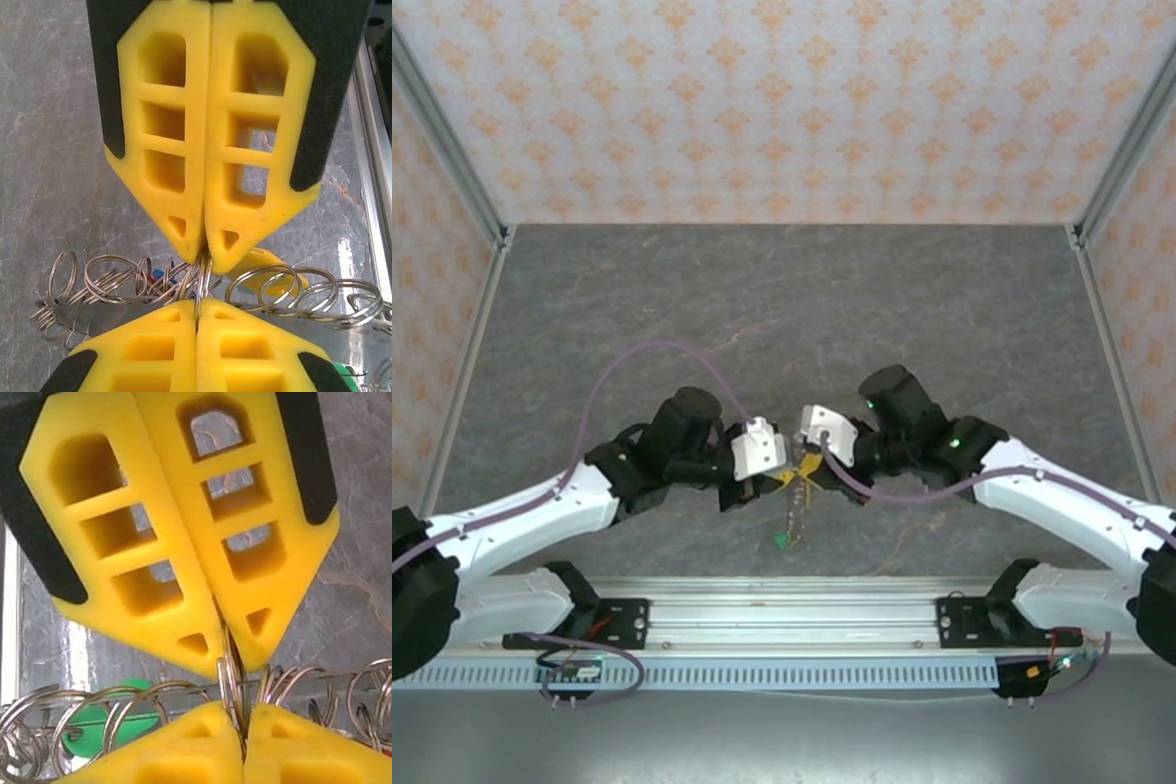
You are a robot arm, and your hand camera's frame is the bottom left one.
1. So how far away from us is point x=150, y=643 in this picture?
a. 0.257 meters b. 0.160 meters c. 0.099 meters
c. 0.099 meters
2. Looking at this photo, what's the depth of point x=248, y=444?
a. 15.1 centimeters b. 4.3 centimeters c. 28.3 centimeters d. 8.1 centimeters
d. 8.1 centimeters
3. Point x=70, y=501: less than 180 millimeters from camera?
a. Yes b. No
a. Yes
